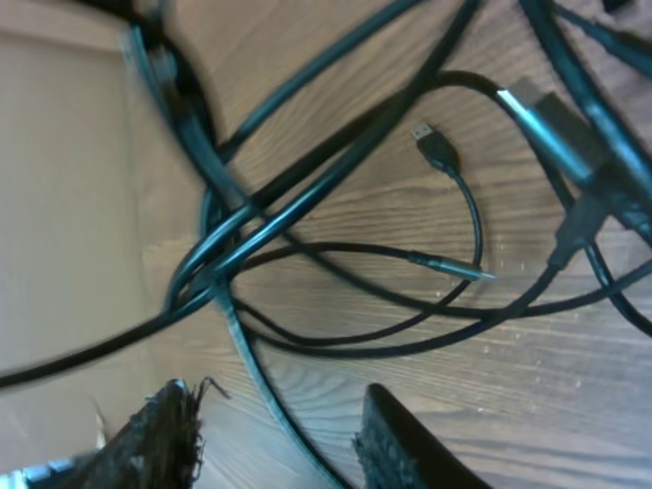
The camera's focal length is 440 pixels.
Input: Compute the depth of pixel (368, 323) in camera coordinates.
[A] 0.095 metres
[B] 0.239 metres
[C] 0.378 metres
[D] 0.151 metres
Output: C
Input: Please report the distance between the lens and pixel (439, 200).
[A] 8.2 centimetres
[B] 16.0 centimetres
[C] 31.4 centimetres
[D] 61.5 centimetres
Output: C
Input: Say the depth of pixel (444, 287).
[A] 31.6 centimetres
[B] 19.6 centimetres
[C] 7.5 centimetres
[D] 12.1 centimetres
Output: A
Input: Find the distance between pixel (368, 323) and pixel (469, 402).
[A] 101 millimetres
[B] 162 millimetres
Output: A
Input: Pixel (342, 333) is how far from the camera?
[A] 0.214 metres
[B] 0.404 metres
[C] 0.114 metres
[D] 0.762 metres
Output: B
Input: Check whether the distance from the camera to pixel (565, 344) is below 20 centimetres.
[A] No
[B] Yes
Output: A
